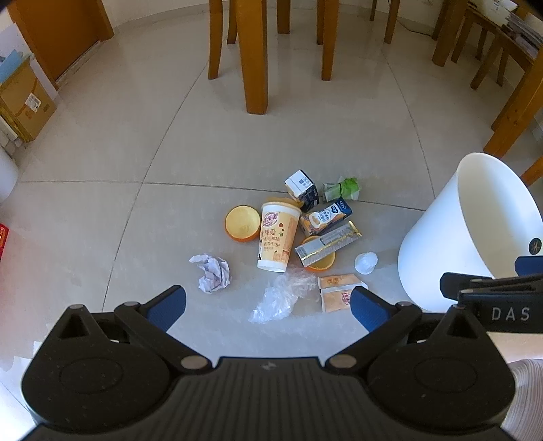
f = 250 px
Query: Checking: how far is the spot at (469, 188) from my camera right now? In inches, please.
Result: 13.3 inches.
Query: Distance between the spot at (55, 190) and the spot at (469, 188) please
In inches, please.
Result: 43.1 inches.
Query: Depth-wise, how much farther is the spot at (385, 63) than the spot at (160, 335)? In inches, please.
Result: 28.6 inches.
